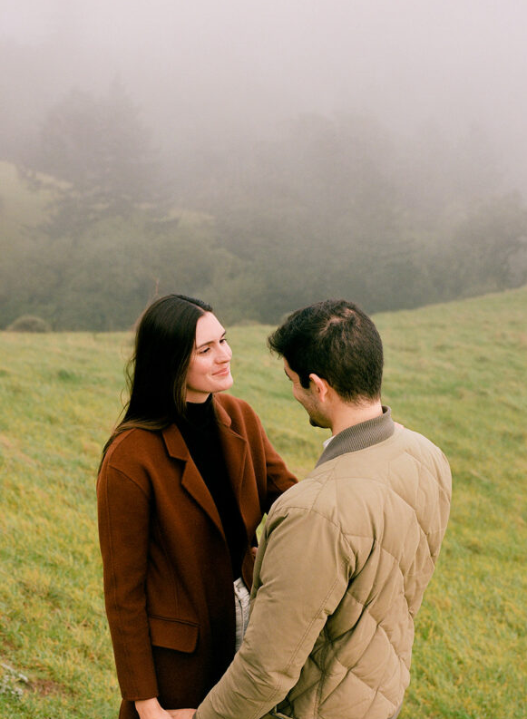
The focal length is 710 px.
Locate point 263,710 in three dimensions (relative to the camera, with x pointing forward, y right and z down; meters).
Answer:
(1.83, 0.00, 0.93)

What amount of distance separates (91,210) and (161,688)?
178ft

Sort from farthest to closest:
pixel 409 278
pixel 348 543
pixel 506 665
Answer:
pixel 409 278, pixel 506 665, pixel 348 543

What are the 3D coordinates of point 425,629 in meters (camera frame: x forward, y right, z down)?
(7.35, 1.70, 2.83)

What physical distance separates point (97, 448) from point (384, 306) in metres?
49.1

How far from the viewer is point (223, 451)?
2.41m

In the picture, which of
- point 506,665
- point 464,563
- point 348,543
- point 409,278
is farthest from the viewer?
point 409,278

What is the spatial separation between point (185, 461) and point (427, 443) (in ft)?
2.43

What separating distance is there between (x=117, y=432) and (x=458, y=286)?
57.3 metres

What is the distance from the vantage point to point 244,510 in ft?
7.75

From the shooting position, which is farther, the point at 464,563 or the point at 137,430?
the point at 464,563

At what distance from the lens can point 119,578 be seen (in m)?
2.09

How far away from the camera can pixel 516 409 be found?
1804 centimetres

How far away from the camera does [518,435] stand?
16192 millimetres

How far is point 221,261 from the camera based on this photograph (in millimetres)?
56648

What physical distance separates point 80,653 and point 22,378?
30.3 feet

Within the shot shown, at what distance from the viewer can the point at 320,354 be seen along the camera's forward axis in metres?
1.94

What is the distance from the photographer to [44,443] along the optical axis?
10641mm

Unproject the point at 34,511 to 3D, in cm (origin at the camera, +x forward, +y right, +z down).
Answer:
(792, -261, 174)

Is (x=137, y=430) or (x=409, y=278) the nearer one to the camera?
(x=137, y=430)

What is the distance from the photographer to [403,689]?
7.07 ft

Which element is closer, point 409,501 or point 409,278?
point 409,501

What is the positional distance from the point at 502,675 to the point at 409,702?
126 cm
